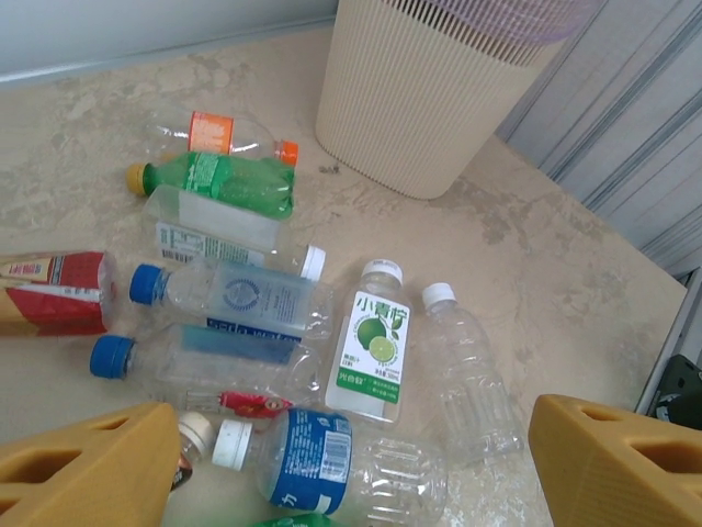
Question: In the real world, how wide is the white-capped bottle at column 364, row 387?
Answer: About 6.0 centimetres across.

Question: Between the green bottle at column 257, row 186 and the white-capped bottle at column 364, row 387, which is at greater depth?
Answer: The green bottle is deeper.

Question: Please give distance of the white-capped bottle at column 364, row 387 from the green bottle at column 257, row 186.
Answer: Roughly 21.0 centimetres in a straight line.

